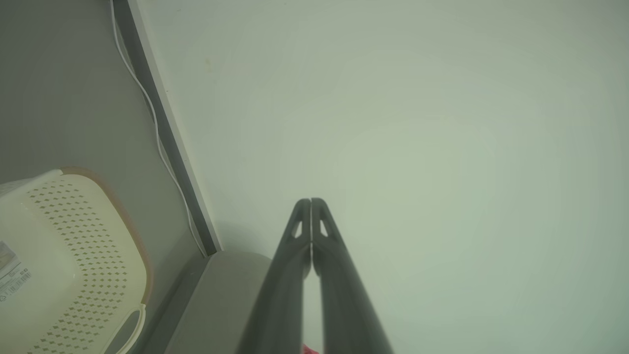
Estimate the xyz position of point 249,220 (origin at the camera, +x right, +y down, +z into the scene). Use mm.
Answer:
(-254, 128, 919)

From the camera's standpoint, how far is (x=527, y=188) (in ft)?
2.515

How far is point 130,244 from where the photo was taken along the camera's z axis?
0.446 meters

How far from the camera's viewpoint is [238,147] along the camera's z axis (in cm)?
76.9

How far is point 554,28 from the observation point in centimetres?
55.5

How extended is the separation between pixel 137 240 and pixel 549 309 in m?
1.522

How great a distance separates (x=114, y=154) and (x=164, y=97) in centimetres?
21.9

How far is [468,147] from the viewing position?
0.724 metres

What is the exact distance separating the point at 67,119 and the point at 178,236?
18.75 inches

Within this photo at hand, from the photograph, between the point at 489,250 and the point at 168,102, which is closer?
the point at 168,102

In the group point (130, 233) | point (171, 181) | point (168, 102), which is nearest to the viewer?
point (130, 233)

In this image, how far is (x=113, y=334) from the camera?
39.8 cm

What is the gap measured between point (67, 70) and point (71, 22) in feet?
0.355

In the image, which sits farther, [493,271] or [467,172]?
[493,271]

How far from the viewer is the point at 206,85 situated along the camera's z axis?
677 mm

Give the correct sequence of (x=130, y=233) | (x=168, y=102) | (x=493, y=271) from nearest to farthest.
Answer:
1. (x=130, y=233)
2. (x=168, y=102)
3. (x=493, y=271)

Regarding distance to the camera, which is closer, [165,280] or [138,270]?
[138,270]

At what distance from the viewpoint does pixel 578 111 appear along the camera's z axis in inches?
25.57

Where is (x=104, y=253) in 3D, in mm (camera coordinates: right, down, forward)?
(-415, 131, 452)

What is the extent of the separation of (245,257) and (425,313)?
87.7cm

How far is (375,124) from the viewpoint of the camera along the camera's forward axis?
27.73 inches

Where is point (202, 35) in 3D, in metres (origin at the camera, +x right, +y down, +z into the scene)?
(-0.298, -0.397, 0.613)

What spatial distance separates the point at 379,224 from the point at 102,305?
789 mm
